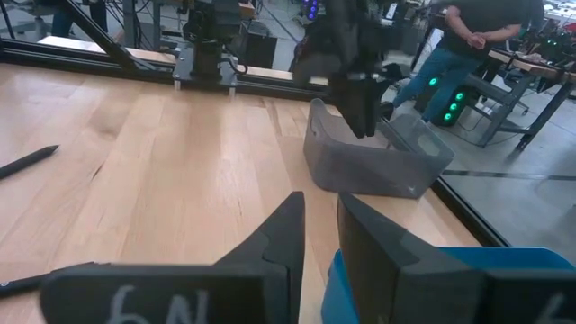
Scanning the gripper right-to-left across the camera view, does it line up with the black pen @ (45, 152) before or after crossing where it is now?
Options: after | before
after
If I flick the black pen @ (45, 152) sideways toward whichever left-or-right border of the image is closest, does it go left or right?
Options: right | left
left
